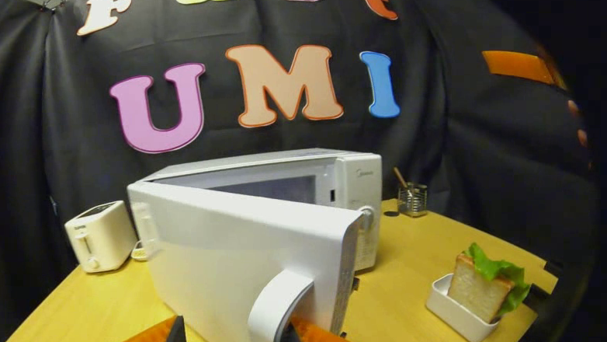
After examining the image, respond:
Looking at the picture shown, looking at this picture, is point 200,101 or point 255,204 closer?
point 255,204

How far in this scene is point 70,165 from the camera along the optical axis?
0.53 m

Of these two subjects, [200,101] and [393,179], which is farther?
[393,179]

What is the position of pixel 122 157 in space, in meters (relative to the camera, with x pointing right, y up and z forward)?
(-0.549, 0.071, 0.622)

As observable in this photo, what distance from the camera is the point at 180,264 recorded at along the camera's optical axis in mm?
220

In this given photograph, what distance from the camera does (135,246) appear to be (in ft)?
1.81

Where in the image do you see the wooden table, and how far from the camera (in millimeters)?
(96, 315), 241 millimeters

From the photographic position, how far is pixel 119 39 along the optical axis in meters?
0.56

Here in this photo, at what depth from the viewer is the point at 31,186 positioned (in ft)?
1.30

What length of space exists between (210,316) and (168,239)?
4.30 inches

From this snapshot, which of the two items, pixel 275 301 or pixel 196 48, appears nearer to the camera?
pixel 275 301

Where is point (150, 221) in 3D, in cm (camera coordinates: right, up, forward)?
(-18.2, -6.6, 25.0)

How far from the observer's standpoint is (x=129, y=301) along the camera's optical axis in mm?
308

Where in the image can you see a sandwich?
(480,287)

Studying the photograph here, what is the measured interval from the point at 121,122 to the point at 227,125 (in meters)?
0.34

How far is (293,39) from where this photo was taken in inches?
29.18

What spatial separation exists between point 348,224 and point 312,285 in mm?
44

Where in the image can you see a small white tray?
(449, 311)

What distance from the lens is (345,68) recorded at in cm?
80.5

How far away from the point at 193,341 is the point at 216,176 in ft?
0.92
